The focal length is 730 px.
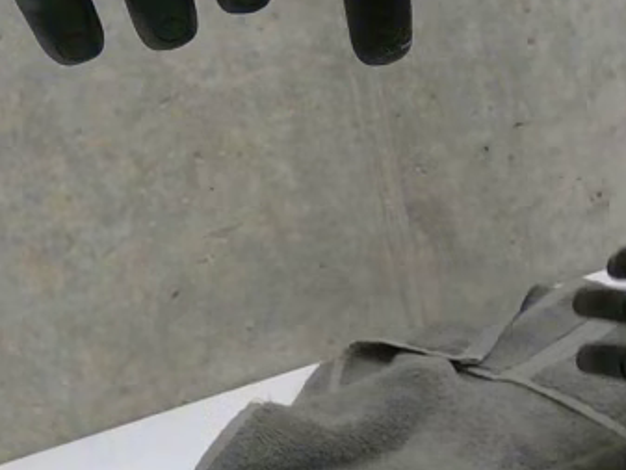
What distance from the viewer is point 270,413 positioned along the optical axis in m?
0.449

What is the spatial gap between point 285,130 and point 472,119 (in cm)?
17.7

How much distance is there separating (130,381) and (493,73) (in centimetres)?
43.0

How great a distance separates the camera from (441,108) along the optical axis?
665mm

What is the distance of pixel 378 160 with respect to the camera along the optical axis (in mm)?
662

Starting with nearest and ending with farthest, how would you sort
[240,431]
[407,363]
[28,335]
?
[240,431] → [407,363] → [28,335]

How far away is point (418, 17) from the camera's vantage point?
645 millimetres

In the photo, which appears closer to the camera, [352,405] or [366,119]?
[352,405]

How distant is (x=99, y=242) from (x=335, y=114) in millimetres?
228

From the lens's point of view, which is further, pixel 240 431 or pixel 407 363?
pixel 407 363

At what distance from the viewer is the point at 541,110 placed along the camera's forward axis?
68.5 centimetres

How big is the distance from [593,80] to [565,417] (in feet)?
1.225

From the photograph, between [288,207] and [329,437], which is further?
[288,207]

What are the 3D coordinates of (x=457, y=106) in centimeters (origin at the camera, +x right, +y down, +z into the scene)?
(13.5, -11.9, 66.8)

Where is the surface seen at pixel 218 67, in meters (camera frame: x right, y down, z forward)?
(-0.078, -0.139, 0.618)

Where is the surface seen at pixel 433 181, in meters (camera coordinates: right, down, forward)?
(0.114, -0.051, 0.677)

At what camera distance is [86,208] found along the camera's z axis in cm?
61.9

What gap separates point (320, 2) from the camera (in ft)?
2.050

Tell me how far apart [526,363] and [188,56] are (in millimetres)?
366

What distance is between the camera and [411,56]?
2.134ft

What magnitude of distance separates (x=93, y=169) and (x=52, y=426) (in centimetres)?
22.5

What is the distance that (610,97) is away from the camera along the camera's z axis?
0.699 metres

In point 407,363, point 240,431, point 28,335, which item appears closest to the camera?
point 240,431
